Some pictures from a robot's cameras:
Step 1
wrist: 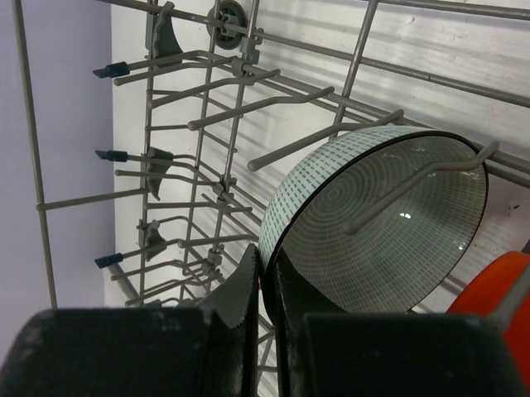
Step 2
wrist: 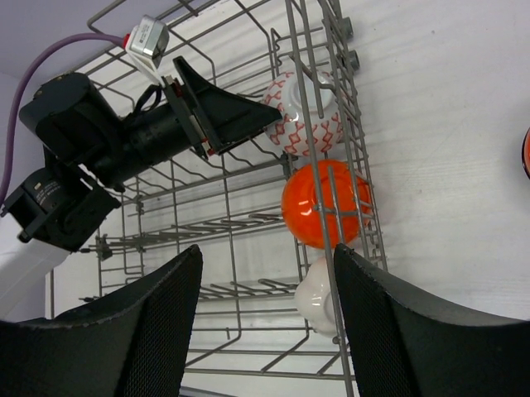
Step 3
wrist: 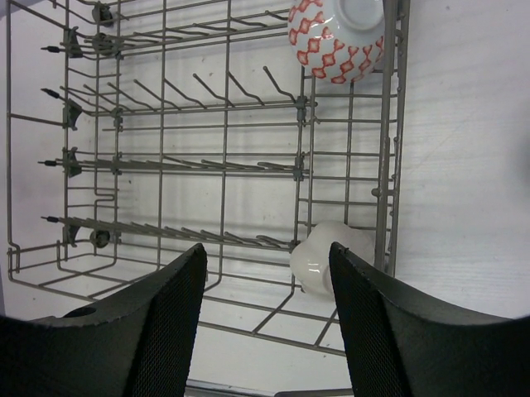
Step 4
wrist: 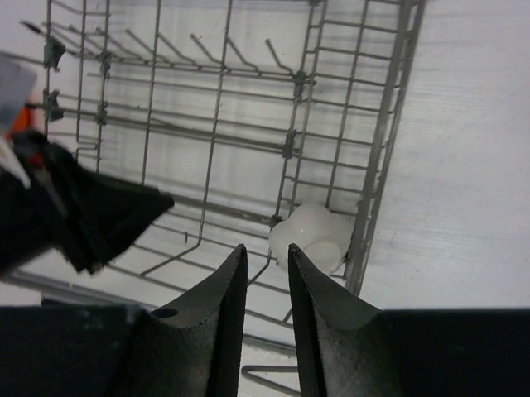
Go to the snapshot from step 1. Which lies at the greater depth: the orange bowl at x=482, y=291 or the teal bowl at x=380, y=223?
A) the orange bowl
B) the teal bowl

B

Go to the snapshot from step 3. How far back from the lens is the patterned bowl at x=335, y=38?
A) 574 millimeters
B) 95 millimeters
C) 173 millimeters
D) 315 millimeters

D

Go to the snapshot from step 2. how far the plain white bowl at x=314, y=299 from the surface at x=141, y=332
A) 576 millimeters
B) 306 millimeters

B

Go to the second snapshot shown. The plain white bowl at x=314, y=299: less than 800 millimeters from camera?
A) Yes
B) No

A

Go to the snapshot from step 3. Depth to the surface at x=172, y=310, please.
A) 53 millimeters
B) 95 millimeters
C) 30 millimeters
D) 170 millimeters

B

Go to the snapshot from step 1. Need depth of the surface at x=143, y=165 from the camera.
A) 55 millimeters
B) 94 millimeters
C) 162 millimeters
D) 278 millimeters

D

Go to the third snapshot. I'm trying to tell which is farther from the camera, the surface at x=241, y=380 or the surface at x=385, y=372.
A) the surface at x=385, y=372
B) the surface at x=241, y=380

B

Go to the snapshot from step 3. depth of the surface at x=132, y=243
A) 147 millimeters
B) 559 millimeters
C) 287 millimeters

B

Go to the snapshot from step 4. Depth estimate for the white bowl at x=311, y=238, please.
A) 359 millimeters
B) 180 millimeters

A

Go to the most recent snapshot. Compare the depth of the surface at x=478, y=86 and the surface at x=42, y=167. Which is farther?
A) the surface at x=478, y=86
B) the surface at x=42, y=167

A

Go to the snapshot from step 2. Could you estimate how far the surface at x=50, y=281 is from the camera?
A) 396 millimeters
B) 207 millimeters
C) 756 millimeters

C

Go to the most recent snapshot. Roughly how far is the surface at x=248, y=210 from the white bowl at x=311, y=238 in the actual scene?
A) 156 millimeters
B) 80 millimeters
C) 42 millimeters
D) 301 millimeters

A

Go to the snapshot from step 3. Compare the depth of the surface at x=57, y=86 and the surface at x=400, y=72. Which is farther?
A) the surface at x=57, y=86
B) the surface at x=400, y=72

A

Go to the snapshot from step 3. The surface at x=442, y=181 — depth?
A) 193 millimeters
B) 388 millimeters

B

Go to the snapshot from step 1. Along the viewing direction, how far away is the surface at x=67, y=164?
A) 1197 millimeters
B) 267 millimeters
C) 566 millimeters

C

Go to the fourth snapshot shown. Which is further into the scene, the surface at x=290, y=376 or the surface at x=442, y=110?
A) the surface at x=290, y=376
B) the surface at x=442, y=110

A

